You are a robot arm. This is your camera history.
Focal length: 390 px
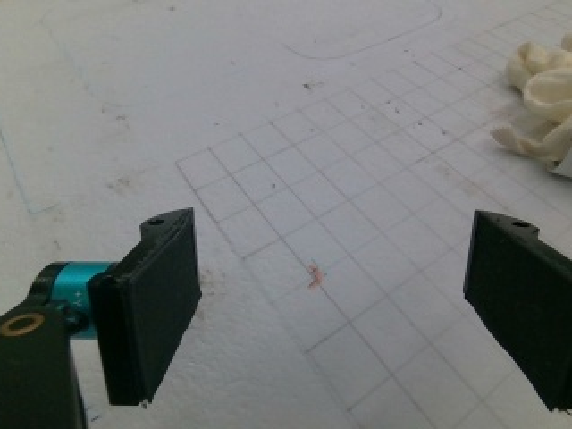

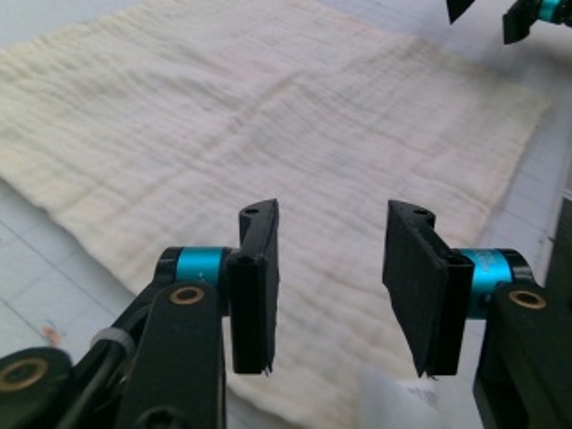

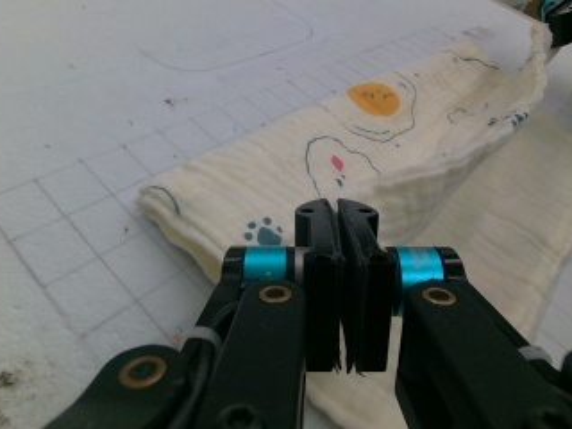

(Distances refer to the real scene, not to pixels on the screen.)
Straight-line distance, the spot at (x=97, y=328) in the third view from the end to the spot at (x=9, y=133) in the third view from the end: 20.6 cm.
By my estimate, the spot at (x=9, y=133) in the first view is 22.1 cm from the camera.
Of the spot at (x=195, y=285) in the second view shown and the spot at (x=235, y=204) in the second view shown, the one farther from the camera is the spot at (x=235, y=204) in the second view shown.
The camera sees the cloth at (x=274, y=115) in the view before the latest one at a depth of 23.4 cm.
